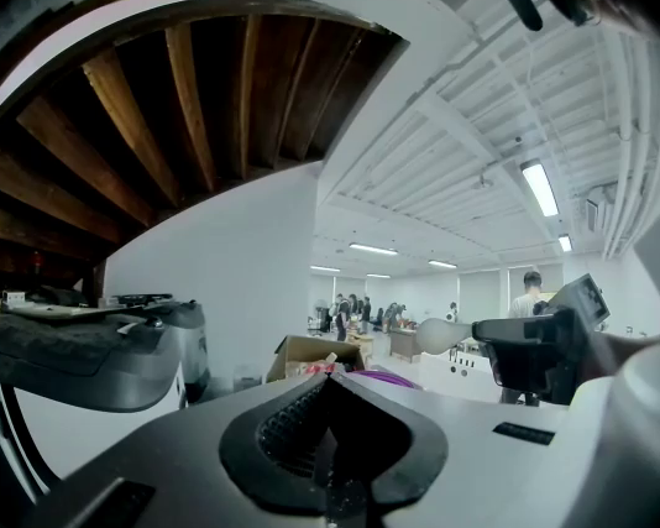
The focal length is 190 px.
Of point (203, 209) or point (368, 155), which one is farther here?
point (368, 155)

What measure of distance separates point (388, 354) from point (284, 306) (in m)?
3.868

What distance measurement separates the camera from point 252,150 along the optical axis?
1.279 metres

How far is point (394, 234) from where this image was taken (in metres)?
3.646

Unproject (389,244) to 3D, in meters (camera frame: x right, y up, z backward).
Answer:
(1.384, 0.469, -4.222)

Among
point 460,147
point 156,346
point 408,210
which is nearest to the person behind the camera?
point 156,346

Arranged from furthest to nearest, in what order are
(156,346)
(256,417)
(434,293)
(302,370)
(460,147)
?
(434,293), (460,147), (302,370), (156,346), (256,417)

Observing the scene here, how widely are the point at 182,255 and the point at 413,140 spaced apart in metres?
2.198

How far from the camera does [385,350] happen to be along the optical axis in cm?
437.2

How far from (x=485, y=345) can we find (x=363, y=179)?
2331 millimetres

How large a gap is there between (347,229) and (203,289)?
110.91 inches

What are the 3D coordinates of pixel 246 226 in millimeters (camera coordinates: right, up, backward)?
(-676, 310, -1438)

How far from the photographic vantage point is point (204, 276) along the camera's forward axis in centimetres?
126.1

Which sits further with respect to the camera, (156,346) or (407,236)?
(407,236)

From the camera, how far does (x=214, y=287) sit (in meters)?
1.285

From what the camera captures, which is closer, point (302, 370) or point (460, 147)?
point (302, 370)

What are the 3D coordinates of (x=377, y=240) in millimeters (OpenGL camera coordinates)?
(1045, 525, -4050)

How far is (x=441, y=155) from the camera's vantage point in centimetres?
161.3

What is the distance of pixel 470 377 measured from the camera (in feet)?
6.624

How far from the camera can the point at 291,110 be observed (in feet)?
3.555

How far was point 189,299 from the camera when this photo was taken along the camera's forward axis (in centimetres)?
119.1

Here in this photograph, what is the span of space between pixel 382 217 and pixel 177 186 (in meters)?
2.595

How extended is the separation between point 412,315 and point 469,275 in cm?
212.8
